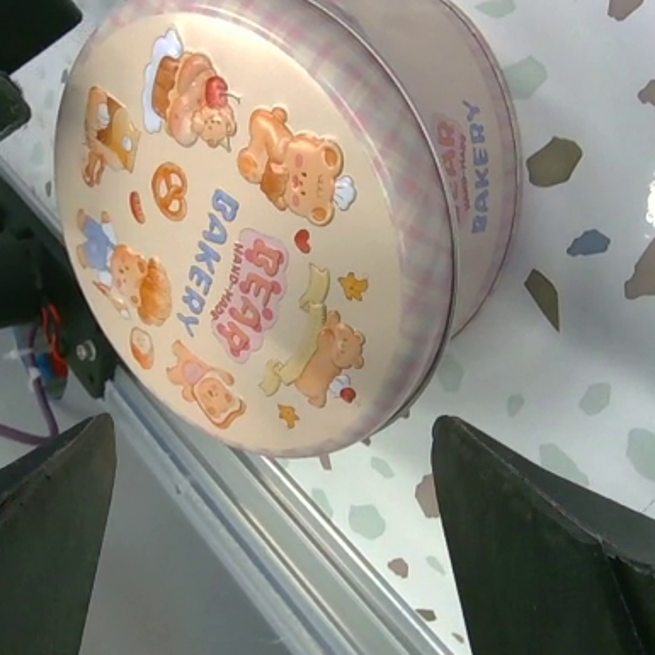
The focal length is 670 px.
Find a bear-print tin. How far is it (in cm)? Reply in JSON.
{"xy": [290, 181], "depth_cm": 15.6}
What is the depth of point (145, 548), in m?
0.450
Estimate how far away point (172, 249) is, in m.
0.190
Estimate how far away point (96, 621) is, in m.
0.575
